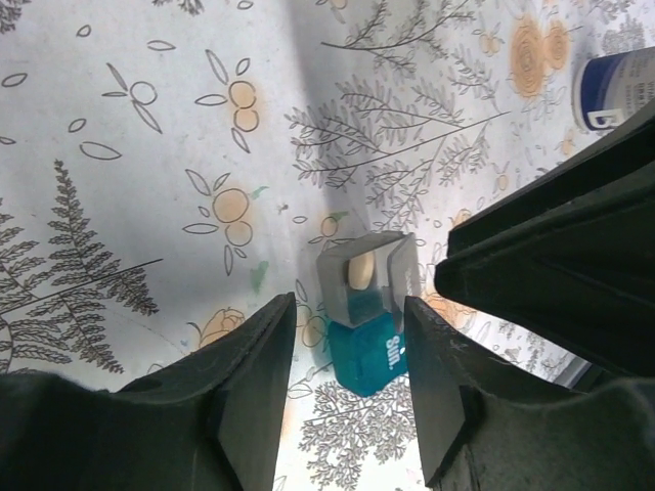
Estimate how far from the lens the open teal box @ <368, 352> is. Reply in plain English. 162mm, roughly.
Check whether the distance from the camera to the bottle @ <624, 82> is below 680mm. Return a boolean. true
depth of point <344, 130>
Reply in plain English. The depth is 175mm.
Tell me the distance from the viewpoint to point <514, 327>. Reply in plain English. 281mm from the camera.
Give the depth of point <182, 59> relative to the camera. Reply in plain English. 134mm, roughly.
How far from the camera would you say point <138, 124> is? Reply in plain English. It's about 129mm away.
